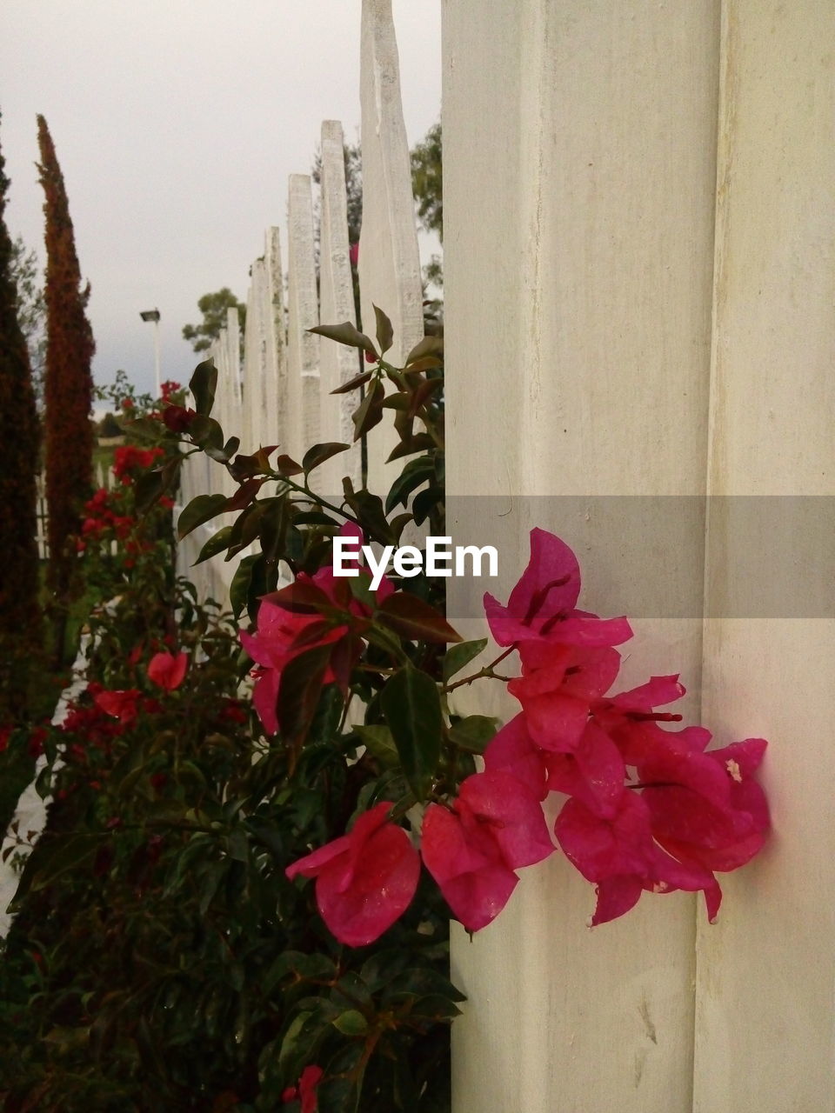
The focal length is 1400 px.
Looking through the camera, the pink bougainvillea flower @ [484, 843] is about 46.4 cm away.
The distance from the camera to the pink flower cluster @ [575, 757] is 46.1 cm.
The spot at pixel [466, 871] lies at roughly 45.7 cm from the camera.
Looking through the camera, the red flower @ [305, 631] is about 45.3 cm away.
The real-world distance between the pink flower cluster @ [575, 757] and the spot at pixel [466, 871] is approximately 5.1 cm.
